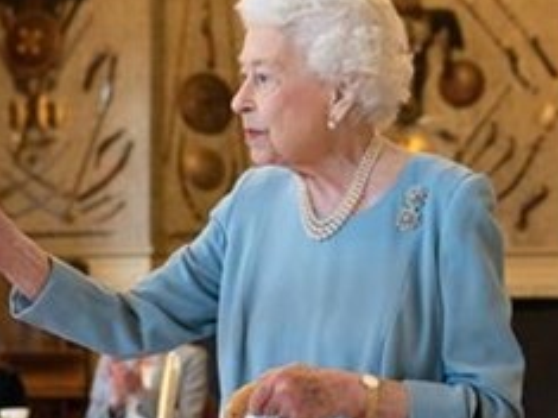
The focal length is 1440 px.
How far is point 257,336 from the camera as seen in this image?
6.16 feet

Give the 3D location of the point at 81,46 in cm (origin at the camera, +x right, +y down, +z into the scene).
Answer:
(-188, -155, 1388)

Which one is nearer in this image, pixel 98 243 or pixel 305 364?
pixel 305 364

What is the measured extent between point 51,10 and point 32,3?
0.72ft

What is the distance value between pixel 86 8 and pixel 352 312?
1237 centimetres

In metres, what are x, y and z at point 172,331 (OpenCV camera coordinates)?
(-0.15, 0.17, 2.01)

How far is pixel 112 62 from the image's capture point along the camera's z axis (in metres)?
13.8

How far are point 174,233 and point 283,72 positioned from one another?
12181 mm

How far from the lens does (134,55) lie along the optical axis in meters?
13.7

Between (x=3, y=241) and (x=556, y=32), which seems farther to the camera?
(x=556, y=32)

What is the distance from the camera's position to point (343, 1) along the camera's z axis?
181cm

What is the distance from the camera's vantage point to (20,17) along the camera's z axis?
46.1 feet

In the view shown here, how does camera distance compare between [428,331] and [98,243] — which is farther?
[98,243]

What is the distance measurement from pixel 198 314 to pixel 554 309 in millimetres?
10717

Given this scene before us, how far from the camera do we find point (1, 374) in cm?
644

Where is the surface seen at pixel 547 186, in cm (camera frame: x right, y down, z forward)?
(245, -20, 1315)

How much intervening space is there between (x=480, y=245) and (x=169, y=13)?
12438 mm

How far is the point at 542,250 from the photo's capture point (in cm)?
1305

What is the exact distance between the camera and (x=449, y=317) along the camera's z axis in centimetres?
178

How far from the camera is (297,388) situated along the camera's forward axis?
4.92 ft

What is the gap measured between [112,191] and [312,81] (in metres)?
12.0
